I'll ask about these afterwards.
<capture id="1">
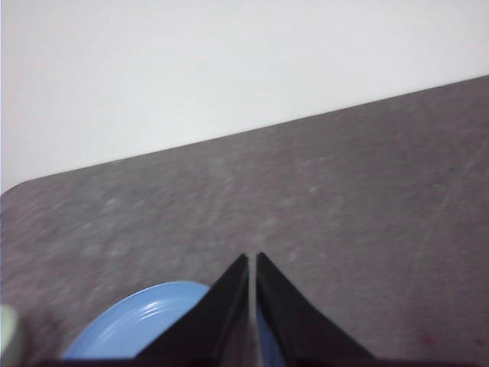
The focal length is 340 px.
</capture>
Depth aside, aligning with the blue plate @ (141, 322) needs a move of 4.9 inches left and 8.6 inches down.
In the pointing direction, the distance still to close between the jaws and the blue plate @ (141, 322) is 8.1 inches.
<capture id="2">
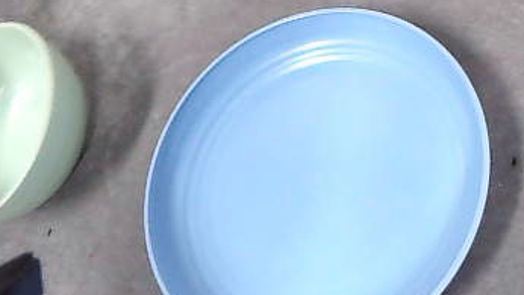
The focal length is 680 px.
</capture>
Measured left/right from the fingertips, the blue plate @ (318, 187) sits 0.6 inches right.
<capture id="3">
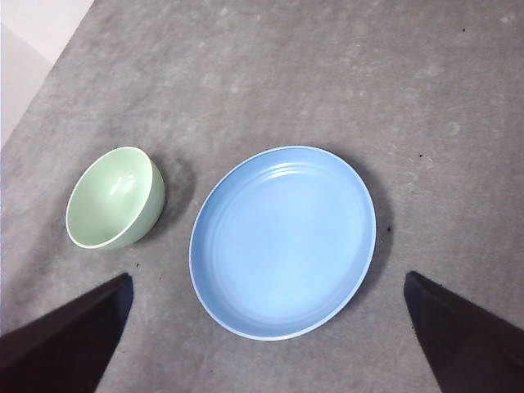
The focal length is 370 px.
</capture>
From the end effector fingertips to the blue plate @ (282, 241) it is 10.1 inches.
